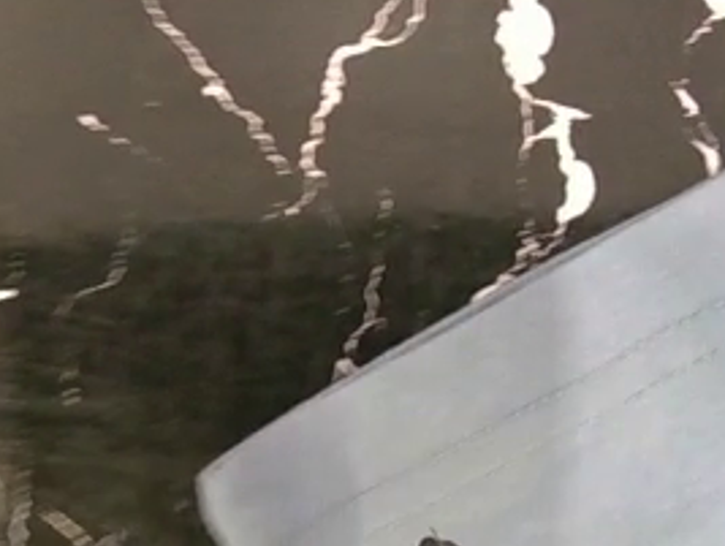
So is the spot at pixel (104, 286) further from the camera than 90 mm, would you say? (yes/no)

Yes.

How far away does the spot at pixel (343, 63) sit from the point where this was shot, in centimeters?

Approximately 18.3 cm.

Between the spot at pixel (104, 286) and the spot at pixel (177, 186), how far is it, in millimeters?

Approximately 21 mm.

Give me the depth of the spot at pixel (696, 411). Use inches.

Approximately 7.0 in.

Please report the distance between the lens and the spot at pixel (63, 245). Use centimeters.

Approximately 18.0 cm.

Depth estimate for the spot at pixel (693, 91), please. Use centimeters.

Approximately 18.4 cm.

